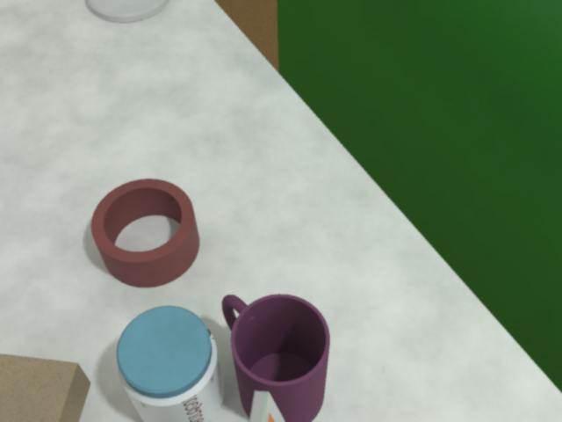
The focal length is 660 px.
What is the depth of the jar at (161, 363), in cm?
51.1
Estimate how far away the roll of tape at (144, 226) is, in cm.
66.0
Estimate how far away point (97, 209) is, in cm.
64.3
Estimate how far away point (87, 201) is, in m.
0.709
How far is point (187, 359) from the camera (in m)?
0.496
